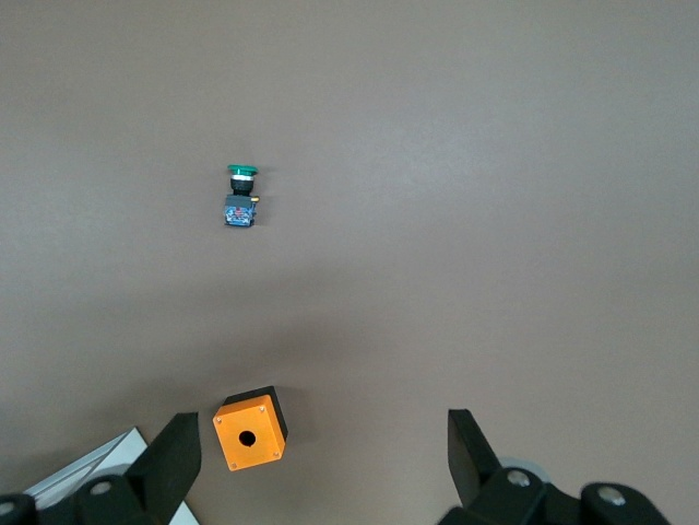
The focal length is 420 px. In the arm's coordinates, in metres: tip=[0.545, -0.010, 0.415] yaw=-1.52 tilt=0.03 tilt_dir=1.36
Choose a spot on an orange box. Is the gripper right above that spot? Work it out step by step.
Orange box: at (249, 429)
Going straight down, the gripper lands at: (350, 274)
Error right in the picture: about -0.133 m
Error up in the picture: about -0.194 m
Picture right, in the arm's axes = (cos(yaw), sin(yaw)) = (cos(-1.52), sin(-1.52)) = (0.051, -0.999)
Picture up, in the arm's axes = (-sin(yaw), cos(yaw)) = (0.999, 0.051)
Move = error right * picture right + error up * picture up = -0.133 * (0.051, -0.999) + (-0.194) * (0.999, 0.051) = (-0.201, 0.123) m
Target = tip + move = (0.545, -0.010) + (-0.201, 0.123) = (0.344, 0.113) m
Distance to move = sqrt((-0.201)^2 + 0.123^2) = 0.236 m
Lined up (within 0.02 m)? 0.236 >= 0.02, so no
